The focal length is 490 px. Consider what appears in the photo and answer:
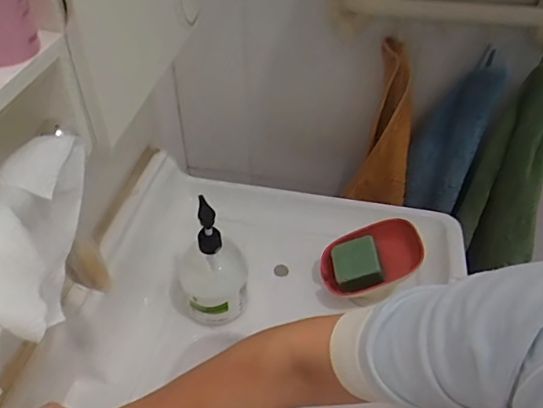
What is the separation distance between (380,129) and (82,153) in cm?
49.8

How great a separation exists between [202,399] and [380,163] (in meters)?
0.460

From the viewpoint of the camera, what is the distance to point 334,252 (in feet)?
2.068

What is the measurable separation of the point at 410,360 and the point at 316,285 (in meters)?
0.365

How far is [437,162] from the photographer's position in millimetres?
750

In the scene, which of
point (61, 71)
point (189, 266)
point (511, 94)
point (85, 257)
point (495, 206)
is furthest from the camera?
point (495, 206)

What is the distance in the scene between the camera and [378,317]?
13.14 inches

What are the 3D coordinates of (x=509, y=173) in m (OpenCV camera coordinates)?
(0.354, -0.046, 0.725)

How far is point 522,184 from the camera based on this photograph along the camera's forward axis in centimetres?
71.2

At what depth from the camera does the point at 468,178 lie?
747 millimetres

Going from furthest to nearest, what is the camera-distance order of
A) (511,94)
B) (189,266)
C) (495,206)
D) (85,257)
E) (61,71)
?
(495,206) → (511,94) → (189,266) → (85,257) → (61,71)

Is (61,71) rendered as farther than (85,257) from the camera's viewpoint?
No

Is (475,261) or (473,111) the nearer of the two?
(473,111)

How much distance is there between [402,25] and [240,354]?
0.479 meters

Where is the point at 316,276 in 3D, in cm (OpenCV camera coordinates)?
(6.2, 9.9, 66.7)

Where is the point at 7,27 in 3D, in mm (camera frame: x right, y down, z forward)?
(-151, -101, 279)

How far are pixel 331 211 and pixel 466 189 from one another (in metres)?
0.219

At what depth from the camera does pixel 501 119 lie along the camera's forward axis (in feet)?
2.236

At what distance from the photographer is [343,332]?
1.159 feet

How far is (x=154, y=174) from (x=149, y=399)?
1.228ft

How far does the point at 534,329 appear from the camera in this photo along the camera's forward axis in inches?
9.57

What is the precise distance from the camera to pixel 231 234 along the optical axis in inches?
28.71

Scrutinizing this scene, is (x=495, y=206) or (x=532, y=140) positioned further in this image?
(x=495, y=206)
